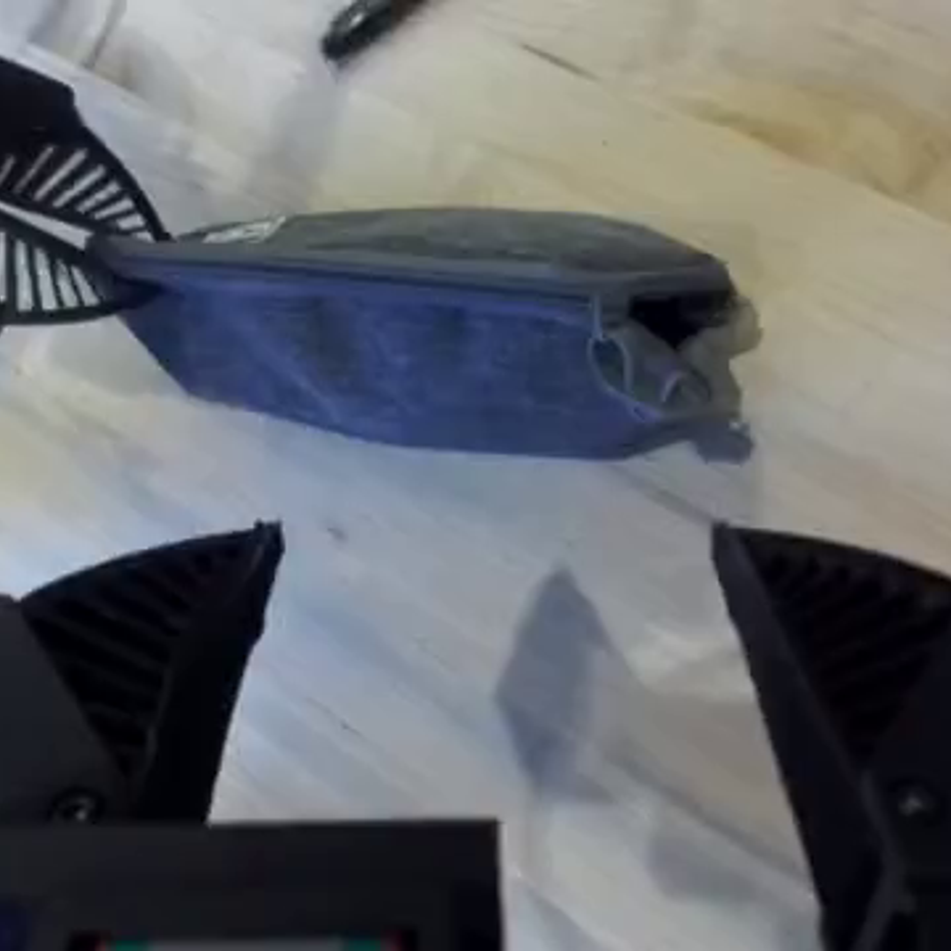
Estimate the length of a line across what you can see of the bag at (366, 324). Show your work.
Real span ≈ 22.5 cm
Edge pixels: (127, 311), (741, 345)
Apparent span = sqrt((741 - 127)^2 + (345 - 311)^2) = 615 px
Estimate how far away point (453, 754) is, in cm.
36.9
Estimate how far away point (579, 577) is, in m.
0.362
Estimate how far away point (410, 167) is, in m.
0.404
